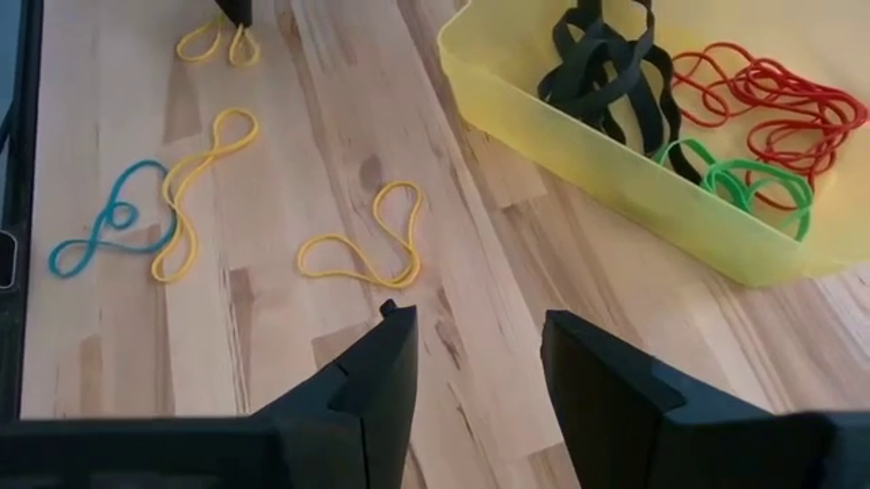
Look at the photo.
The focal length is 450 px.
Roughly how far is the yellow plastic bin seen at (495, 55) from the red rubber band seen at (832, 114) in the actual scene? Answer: 0.239 metres
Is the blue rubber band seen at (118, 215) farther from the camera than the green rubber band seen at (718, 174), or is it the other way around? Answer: The blue rubber band
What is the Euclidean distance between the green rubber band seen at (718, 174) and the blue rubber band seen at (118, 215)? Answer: 0.415 metres
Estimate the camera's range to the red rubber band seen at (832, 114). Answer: 0.303 metres
